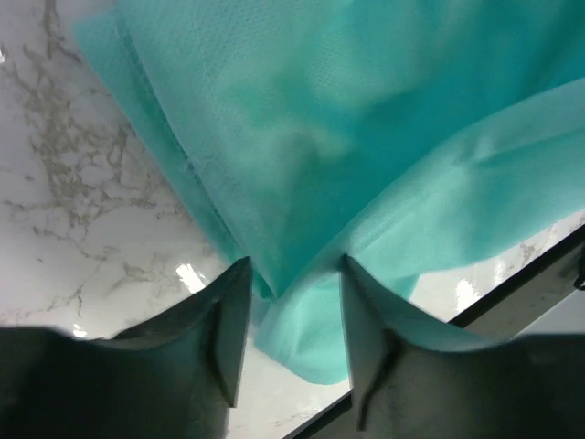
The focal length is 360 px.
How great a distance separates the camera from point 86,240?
0.416 ft

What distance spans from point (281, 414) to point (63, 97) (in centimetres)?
25.9

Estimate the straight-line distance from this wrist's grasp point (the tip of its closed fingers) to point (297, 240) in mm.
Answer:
15

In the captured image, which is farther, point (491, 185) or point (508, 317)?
point (508, 317)

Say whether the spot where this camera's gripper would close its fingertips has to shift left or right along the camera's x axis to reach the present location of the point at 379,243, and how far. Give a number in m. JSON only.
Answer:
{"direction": "right", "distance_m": 0.041}

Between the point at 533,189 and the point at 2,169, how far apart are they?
22.0 cm

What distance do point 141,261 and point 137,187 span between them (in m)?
0.033

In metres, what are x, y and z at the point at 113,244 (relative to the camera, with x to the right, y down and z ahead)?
(-0.069, 0.009, 0.133)

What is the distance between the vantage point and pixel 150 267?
0.146 meters

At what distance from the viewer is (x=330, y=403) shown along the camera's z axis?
1.007ft

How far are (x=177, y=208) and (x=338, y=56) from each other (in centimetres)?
8.1

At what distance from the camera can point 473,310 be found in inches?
13.49

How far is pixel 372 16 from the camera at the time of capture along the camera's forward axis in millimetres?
125

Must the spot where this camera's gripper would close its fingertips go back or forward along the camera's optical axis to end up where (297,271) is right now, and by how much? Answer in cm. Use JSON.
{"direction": "forward", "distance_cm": 1.9}

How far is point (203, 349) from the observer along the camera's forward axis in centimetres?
6.3

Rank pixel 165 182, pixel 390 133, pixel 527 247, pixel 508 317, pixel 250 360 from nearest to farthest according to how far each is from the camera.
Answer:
pixel 165 182
pixel 390 133
pixel 250 360
pixel 527 247
pixel 508 317

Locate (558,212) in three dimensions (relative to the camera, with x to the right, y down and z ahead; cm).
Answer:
(14.2, -0.5, 19.4)

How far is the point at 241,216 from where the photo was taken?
5.73 inches

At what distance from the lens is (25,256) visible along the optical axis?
12.0 centimetres

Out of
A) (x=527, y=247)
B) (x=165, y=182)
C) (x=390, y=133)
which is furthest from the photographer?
(x=527, y=247)

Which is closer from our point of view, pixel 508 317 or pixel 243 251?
pixel 243 251

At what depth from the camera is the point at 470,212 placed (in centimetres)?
18.3

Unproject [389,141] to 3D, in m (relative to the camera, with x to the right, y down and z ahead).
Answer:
(0.040, -0.034, 0.154)

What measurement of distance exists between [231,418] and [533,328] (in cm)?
50.2

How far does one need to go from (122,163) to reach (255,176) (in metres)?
0.047

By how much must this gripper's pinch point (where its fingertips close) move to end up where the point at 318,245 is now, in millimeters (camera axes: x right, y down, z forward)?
(11, -7, 17)

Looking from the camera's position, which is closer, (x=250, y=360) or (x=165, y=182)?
(x=165, y=182)
